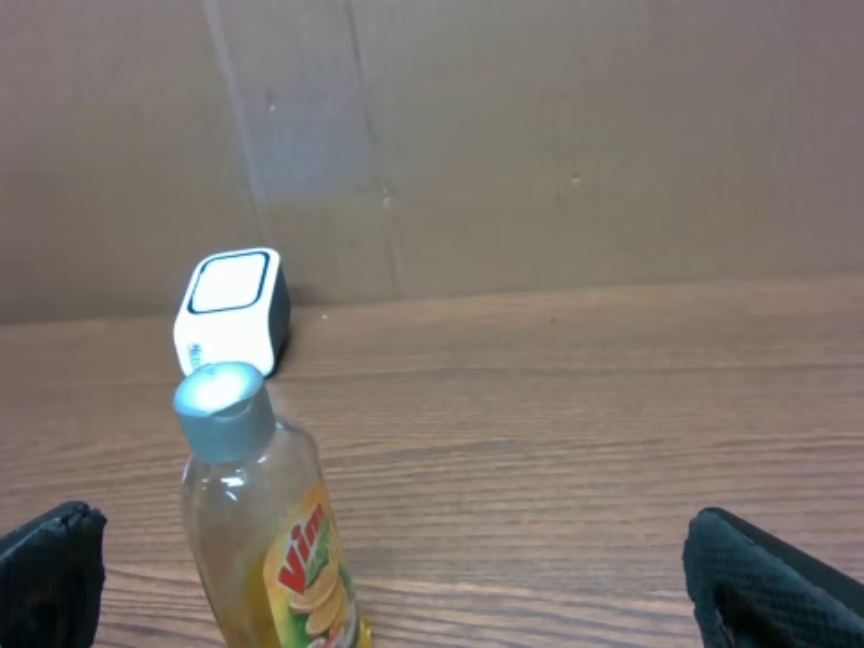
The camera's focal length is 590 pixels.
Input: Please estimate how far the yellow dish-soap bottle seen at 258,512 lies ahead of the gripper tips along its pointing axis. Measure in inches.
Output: Around 3.6in forward.
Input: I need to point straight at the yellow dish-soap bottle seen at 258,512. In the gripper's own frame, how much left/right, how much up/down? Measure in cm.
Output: Shift 5.5cm to the left and 8.0cm down.
